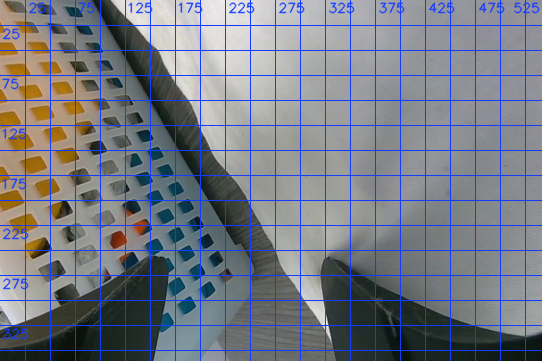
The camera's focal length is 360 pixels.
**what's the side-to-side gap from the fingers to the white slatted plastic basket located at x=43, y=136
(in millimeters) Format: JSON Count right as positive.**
{"right_mm": -84}

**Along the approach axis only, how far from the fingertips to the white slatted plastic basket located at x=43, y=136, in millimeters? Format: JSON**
{"estimate_mm": 41}

